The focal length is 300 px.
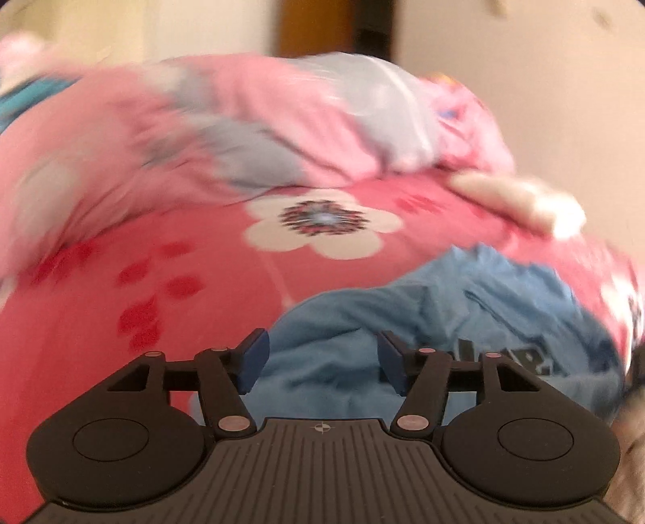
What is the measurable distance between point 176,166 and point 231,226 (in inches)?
5.41

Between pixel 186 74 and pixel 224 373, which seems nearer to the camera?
pixel 224 373

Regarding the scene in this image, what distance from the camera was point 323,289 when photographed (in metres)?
0.31

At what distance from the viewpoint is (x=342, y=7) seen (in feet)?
6.17

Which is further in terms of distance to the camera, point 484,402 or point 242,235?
point 242,235

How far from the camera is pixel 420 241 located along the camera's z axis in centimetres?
41.0

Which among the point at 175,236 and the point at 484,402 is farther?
the point at 175,236

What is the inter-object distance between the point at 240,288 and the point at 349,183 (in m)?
0.35

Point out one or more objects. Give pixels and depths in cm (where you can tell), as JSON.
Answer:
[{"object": "red flowered bedspread", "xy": [142, 282], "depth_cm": 29.6}, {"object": "pink quilt", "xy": [241, 133], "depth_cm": 42.7}, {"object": "crumpled blue shirt", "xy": [443, 323]}]

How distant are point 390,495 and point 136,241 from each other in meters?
0.43

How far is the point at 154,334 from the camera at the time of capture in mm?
232

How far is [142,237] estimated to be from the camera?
0.37 m

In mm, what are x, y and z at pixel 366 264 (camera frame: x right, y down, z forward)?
(51, -2, 354)

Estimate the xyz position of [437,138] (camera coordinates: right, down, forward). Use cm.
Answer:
(26.6, -29.7, 62.2)

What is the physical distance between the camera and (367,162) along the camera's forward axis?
1.835ft

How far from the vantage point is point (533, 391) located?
0.07 m

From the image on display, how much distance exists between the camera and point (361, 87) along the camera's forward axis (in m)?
0.47

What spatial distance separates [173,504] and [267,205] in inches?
18.55
